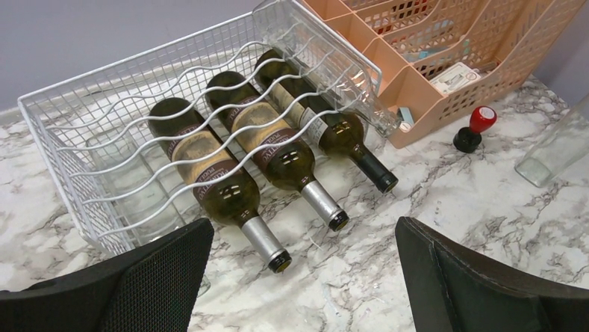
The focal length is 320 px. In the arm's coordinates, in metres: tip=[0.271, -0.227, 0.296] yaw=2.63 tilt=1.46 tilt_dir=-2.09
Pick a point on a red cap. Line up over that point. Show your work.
Red cap: at (484, 115)
Going straight down, the gripper lands at: (295, 330)
Offset right in the image ≈ 0.272 m
Offset up in the image ≈ 0.284 m
Image right, in the arm's axes = (cos(yaw), sin(yaw)) = (cos(2.63), sin(2.63)) = (-0.872, 0.490)
Image up, in the arm's axes = (-sin(yaw), cos(yaw)) = (-0.490, -0.872)
Move = offset right · image right + offset up · image up = 0.272 · (-0.872, 0.490) + 0.284 · (-0.490, -0.872) = (-0.376, -0.114) m
New position = tip + move = (0.271, -0.227) + (-0.376, -0.114) = (-0.105, -0.341) m
Distance to move = √((-0.376)² + (-0.114)²) = 0.393 m
Lined up before the move (within 0.02 m)? 0.393 ≥ 0.02, so no
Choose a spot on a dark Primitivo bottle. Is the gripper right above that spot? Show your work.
Dark Primitivo bottle: at (335, 132)
Going straight down, the gripper lands at: (295, 330)
Offset right in the image ≈ 0.047 m
Offset up in the image ≈ 0.245 m
Image right, in the arm's axes = (cos(yaw), sin(yaw)) = (cos(2.63), sin(2.63)) = (-0.872, 0.490)
Image up, in the arm's axes = (-sin(yaw), cos(yaw)) = (-0.490, -0.872)
Move = offset right · image right + offset up · image up = 0.047 · (-0.872, 0.490) + 0.245 · (-0.490, -0.872) = (-0.161, -0.191) m
New position = tip + move = (0.271, -0.227) + (-0.161, -0.191) = (0.110, -0.418) m
Distance to move = √((-0.161)² + (-0.191)²) = 0.250 m
Lined up (within 0.02 m)? 0.250 ≥ 0.02, so no
